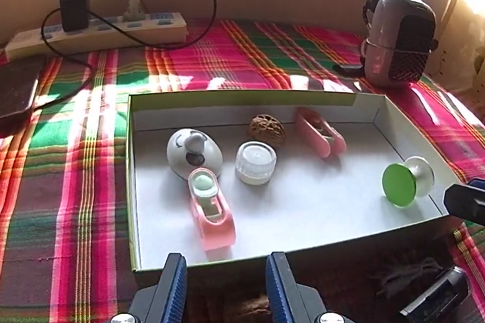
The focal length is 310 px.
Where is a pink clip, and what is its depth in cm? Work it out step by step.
Location: (319, 132)
Edges: (295, 111), (339, 155)
Size in the image = √((339 − 295)² + (155 − 111)²) = 62 px
Actual size ≈ 5.3 cm
Depth = focal length × actual size ÷ size in the image = 310 × 5.3 ÷ 62 = 26.5 cm
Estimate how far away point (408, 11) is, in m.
0.29
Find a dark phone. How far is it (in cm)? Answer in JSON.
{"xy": [5, 96], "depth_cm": 25.1}
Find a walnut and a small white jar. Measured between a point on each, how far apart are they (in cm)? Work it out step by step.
Walnut: pixel (267, 128), depth ≈ 22.6 cm
Small white jar: pixel (256, 162), depth ≈ 20.6 cm
Difference in the image plane ≈ 2.9 cm
Depth difference = 22.6 − 20.6 = 2.0 cm
Straight-line distance = √(difference in the image plane² + depth difference²) = √(2.9² + 2.0²) = 3.5 cm
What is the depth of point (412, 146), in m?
0.25
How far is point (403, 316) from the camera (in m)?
0.14
